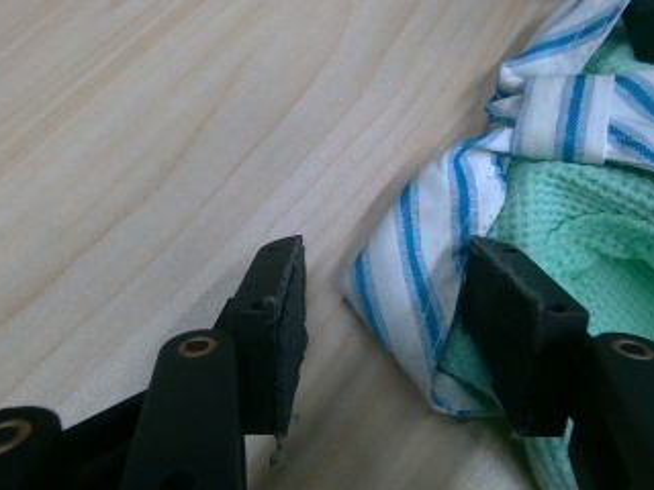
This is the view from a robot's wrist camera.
The image puts the spot at x=334, y=182 at a depth of 12.5 centimeters.
The image puts the spot at x=321, y=60 at a depth of 14.0 centimeters.
The image puts the spot at x=454, y=105 at a depth of 13.5 centimeters.
The image puts the spot at x=642, y=190 at a depth of 9.8 centimeters.
The image puts the spot at x=189, y=327 at a depth of 11.1 centimeters.
The image puts the spot at x=650, y=156 at a depth of 9.5 centimeters.
The actual distance between the spot at x=642, y=190 and the spot at x=189, y=327 is close to 11.2 centimeters.
The spot at x=82, y=176 appears at a camera distance of 12.5 centimeters.
